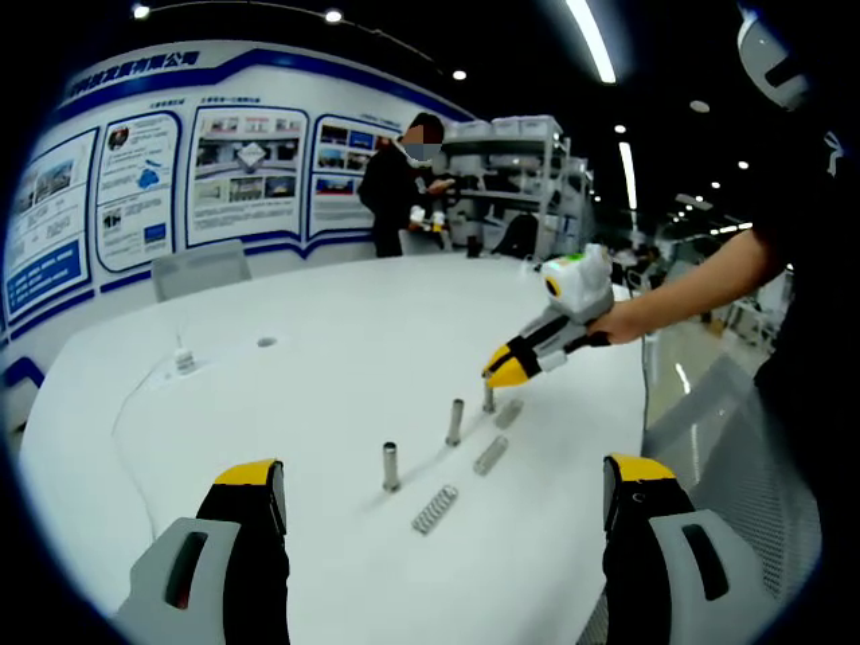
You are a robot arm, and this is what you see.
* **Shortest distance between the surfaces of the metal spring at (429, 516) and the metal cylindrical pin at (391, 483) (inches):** 1.3
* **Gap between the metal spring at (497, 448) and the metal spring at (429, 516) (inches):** 1.5
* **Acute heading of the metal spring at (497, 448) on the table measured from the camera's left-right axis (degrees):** 49
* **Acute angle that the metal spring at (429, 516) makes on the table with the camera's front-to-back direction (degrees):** 36
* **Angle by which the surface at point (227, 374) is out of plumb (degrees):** 90
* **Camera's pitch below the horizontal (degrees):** 22
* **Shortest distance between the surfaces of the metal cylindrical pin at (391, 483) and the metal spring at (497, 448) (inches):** 3.1
